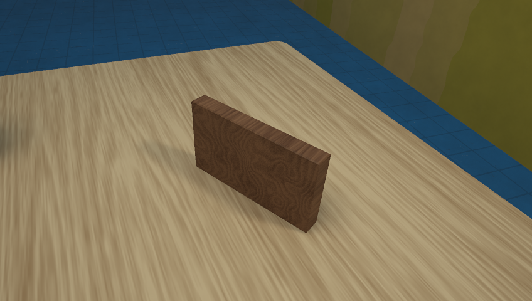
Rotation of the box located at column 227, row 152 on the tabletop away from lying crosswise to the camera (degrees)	38
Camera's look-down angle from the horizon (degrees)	37
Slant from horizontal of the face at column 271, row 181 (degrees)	90
